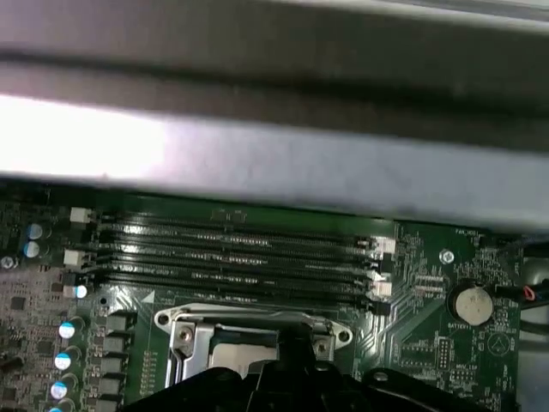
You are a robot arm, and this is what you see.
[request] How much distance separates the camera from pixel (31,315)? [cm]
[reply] It's 17.4 centimeters away.
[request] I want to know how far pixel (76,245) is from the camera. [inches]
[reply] Roughly 6.5 inches from the viewpoint.
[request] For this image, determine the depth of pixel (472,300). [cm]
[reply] Approximately 17.7 centimeters.
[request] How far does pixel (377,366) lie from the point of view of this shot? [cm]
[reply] Maybe 18.0 centimeters.
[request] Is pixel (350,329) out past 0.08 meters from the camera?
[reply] Yep.
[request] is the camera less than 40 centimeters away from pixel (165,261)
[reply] Yep.
